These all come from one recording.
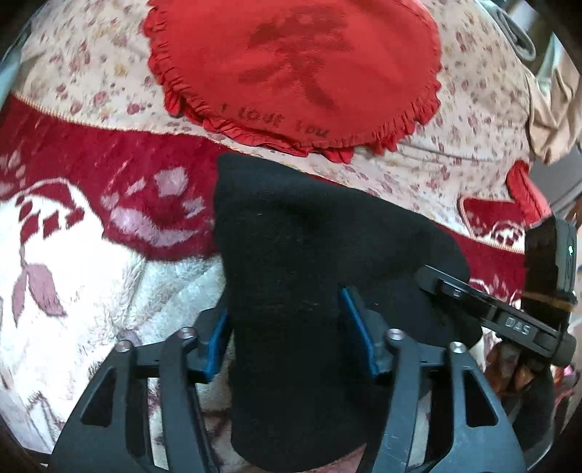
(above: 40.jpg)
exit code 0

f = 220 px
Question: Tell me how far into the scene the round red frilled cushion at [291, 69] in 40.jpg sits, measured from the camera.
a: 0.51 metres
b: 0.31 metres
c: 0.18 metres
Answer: c: 0.18 metres

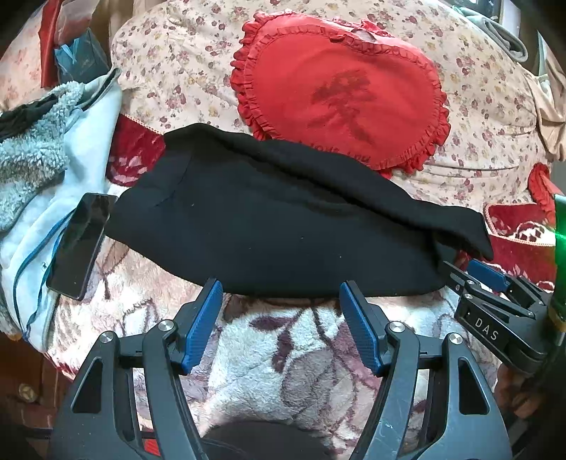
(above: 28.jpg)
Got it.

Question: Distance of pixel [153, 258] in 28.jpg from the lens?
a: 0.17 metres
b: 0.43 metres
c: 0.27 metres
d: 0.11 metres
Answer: a: 0.17 metres

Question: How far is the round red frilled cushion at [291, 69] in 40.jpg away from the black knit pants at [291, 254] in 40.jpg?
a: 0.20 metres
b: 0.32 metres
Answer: a: 0.20 metres

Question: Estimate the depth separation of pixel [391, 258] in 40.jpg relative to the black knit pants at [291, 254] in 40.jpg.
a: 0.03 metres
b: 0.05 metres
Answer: b: 0.05 metres

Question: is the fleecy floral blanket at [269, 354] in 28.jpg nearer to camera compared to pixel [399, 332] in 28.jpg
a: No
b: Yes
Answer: a: No

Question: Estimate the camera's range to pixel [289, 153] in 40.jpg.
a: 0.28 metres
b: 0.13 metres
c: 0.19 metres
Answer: a: 0.28 metres

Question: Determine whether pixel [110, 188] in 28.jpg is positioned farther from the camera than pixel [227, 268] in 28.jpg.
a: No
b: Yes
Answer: b: Yes

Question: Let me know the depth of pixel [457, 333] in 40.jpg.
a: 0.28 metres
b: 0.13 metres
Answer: b: 0.13 metres

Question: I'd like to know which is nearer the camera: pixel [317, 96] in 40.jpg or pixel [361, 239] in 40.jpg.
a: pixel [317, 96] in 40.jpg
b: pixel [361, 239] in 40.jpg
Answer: b: pixel [361, 239] in 40.jpg

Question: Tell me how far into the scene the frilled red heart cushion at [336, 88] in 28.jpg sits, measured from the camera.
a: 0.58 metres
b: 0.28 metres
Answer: b: 0.28 metres

